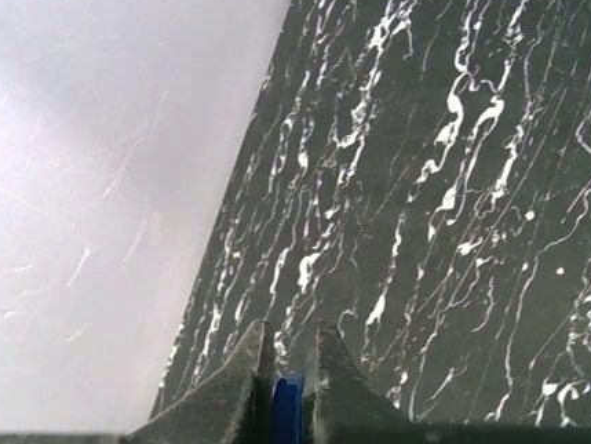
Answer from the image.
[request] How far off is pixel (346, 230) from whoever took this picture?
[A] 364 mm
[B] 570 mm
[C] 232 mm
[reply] [B] 570 mm
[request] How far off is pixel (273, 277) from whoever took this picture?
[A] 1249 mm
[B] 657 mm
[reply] [B] 657 mm
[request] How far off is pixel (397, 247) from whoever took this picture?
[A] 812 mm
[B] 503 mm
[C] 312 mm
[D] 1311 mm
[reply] [B] 503 mm
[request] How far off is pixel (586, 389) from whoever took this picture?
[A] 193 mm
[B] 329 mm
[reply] [B] 329 mm
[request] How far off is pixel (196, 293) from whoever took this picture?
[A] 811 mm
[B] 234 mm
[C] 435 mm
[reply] [A] 811 mm
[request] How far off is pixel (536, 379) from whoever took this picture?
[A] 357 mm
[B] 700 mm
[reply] [A] 357 mm
